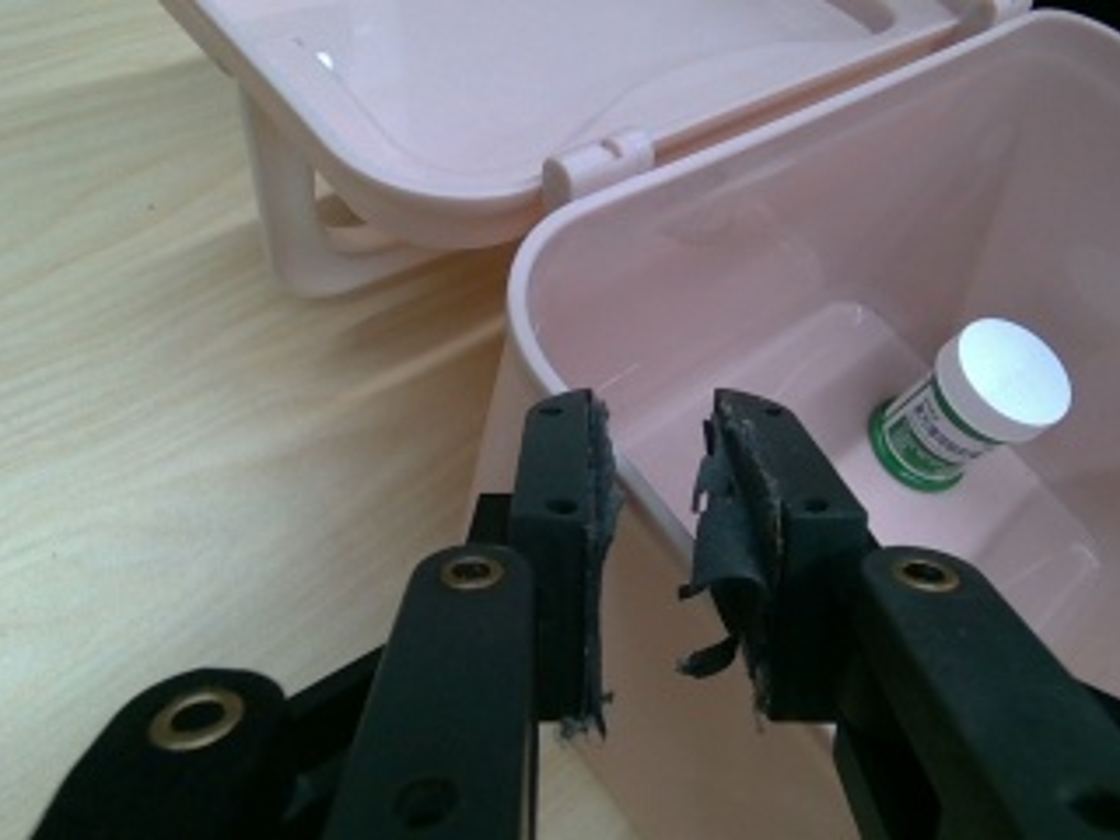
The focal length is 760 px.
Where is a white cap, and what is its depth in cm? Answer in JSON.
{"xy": [1002, 372], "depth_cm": 23.8}
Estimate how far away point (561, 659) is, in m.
0.078
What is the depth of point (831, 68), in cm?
18.8
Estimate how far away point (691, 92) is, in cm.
18.2
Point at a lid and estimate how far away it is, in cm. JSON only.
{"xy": [435, 92], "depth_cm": 18.4}
